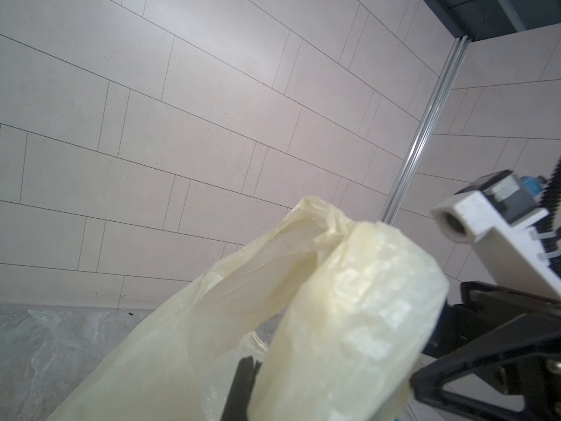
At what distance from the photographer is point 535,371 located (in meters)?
0.155

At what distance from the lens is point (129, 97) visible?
0.485 meters

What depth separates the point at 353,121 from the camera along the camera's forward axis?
2.583 feet

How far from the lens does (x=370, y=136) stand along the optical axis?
2.744 ft

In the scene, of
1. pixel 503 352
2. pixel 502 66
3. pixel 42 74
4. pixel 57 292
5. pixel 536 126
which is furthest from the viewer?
pixel 502 66

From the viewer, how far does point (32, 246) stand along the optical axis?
0.445 meters

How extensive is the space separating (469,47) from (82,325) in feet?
4.155

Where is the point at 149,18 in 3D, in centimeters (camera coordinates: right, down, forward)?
(-25.6, -34.7, 47.4)

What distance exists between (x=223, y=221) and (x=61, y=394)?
1.418 ft

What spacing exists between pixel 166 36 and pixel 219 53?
0.360 ft

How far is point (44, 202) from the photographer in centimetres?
44.2

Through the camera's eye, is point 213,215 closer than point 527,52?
Yes

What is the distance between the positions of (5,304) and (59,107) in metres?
0.375

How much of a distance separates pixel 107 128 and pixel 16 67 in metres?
0.154

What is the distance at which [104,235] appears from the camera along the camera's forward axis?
508mm

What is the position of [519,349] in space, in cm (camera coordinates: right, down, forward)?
(12.6, 7.0, 14.7)

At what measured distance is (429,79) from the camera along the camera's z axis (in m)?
0.895

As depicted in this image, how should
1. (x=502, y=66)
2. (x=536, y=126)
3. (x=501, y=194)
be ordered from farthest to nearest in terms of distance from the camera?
1. (x=502, y=66)
2. (x=536, y=126)
3. (x=501, y=194)

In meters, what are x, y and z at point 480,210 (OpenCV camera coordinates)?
(0.129, 0.001, 0.181)

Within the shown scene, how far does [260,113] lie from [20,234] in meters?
0.567

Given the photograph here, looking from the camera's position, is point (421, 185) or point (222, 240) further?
point (421, 185)

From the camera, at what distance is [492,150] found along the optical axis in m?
0.775

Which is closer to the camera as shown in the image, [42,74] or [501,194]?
[501,194]
